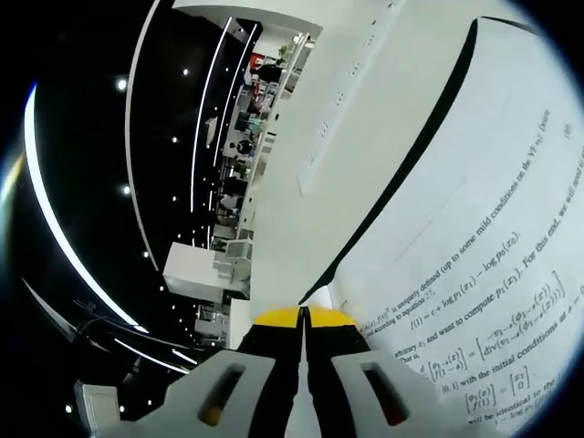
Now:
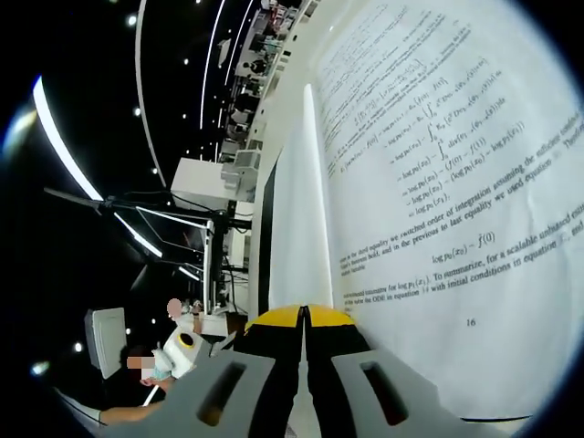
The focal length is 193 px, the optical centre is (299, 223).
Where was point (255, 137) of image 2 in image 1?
[245, 226]
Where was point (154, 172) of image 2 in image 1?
[145, 255]
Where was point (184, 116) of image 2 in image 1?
[174, 198]
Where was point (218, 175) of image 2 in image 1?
[211, 264]
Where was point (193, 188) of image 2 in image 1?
[186, 275]
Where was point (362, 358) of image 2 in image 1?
on the gripper
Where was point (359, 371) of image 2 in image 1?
on the gripper
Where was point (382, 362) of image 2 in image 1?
on the gripper
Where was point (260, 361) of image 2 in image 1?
on the gripper
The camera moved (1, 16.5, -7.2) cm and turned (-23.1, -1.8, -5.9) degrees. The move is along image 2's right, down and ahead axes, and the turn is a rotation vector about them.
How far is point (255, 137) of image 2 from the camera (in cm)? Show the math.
Match in image 1: (245, 226)
Lens distortion: too large to triangulate
Depth by eye: about 268.7 cm
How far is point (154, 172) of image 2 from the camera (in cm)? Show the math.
Match in image 1: (145, 255)
Lens distortion: too large to triangulate
Depth by eye: about 308.4 cm
